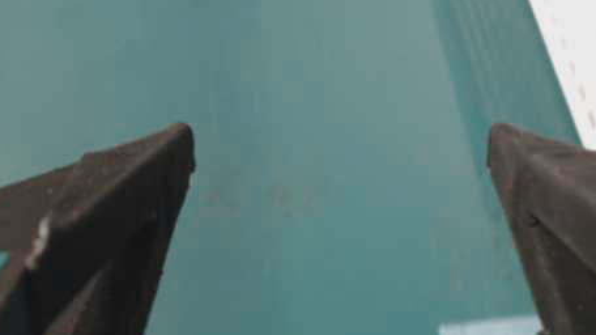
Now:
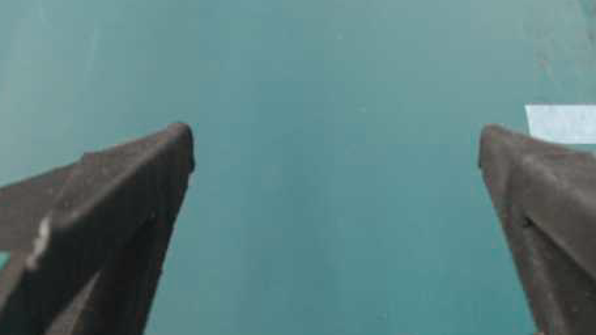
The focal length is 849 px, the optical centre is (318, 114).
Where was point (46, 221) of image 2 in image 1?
on the gripper
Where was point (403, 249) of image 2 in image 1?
out of view
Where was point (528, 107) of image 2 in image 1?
[441, 333]
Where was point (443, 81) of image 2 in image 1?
[363, 313]
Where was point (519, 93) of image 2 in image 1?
[432, 318]
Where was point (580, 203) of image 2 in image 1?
on the gripper
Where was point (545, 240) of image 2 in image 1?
on the gripper
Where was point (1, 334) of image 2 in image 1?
on the gripper
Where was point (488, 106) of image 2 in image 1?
out of view
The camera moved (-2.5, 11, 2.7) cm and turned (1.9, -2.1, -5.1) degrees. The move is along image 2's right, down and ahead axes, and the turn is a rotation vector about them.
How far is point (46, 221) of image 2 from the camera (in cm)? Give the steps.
In image 1: it moves with the camera, so can't triangulate
Depth: about 9.8 cm
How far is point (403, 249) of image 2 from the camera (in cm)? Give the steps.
In image 1: out of view, so can't triangulate
Depth: about 28.4 cm
